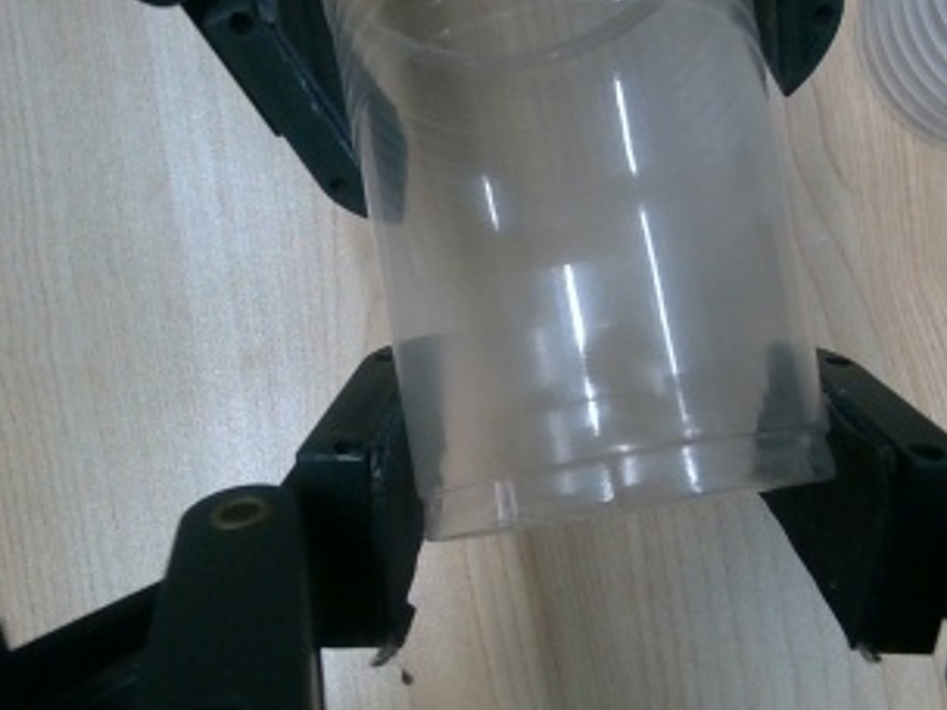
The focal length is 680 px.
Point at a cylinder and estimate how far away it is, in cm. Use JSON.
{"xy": [562, 104], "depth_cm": 7.8}
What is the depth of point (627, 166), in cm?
7.8
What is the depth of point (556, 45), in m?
0.08
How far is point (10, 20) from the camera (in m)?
0.17
